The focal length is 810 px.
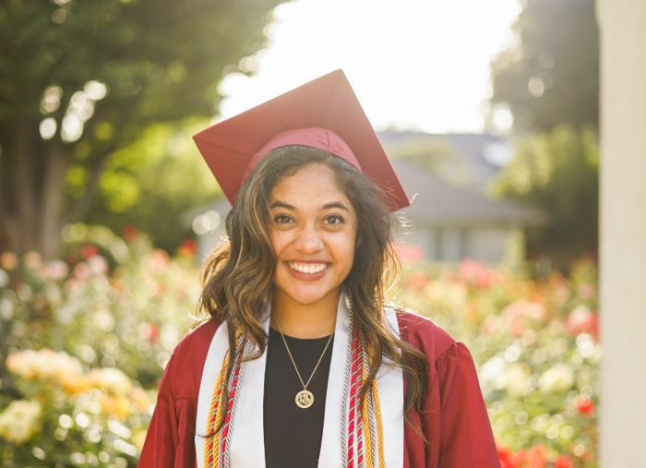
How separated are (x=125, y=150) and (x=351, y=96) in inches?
635

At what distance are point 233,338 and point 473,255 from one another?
2424 centimetres

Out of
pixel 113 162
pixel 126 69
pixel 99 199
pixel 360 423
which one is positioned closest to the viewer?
pixel 360 423

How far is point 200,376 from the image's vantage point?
1.96 meters

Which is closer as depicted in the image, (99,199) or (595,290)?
(595,290)

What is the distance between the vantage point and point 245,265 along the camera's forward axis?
2002 mm

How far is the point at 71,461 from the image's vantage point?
346 centimetres

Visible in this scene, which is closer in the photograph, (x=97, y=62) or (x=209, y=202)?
(x=97, y=62)

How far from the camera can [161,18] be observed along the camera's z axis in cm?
1066

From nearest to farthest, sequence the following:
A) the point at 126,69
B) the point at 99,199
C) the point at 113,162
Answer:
the point at 126,69
the point at 113,162
the point at 99,199

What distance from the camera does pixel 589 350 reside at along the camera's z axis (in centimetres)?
603

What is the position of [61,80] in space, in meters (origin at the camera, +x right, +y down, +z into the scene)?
(-3.24, -1.90, 10.04)

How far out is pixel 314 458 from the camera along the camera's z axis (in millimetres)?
1896

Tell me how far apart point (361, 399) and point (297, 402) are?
0.53 ft

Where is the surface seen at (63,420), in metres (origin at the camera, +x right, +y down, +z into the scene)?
(-1.18, 0.85, 3.69)

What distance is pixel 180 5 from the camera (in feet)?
34.7

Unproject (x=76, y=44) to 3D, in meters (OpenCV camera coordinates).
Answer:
(-2.98, -2.28, 9.77)

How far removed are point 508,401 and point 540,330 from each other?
2.72m

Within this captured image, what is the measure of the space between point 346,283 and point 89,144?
11.9m

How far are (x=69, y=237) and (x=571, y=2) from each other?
13023mm

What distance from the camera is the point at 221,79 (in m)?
11.9

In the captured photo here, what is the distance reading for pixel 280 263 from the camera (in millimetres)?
1986

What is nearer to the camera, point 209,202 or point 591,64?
point 591,64
